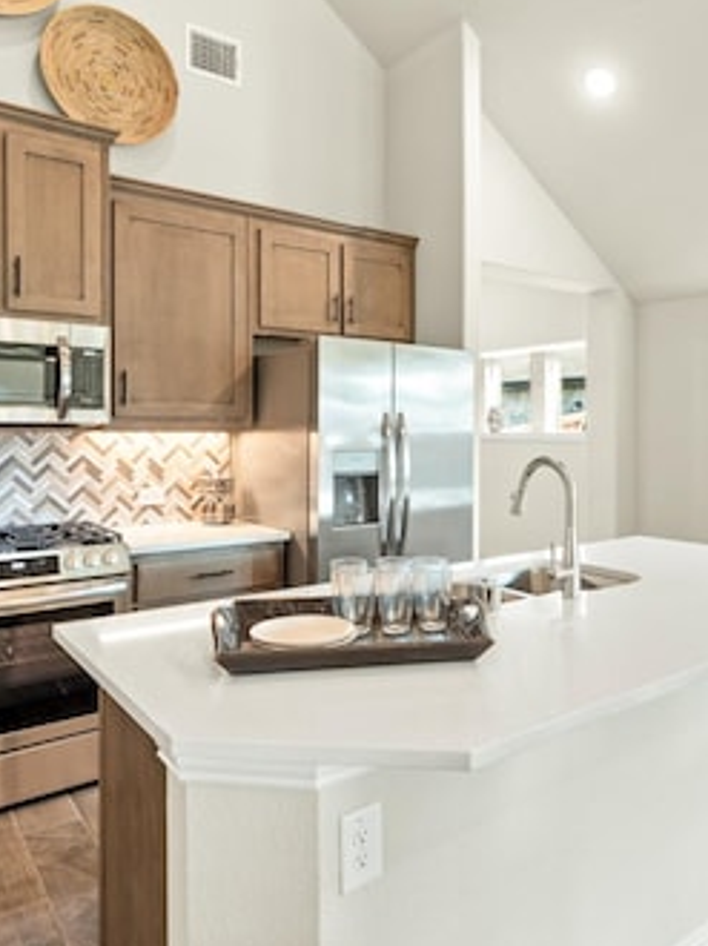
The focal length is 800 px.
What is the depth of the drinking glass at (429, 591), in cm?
162.1
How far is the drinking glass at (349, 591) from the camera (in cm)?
160.8
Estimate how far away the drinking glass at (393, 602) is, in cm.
160.0
